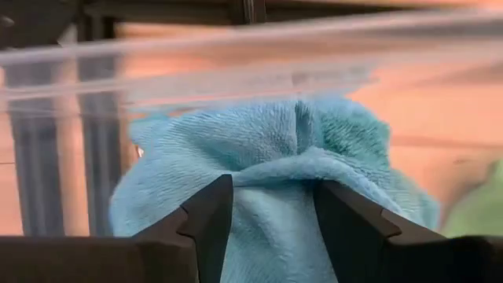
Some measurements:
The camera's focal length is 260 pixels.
Hey, is the blue towel at (284,142) within 1 centimeter of your fingertips right now? (Y/N)
N
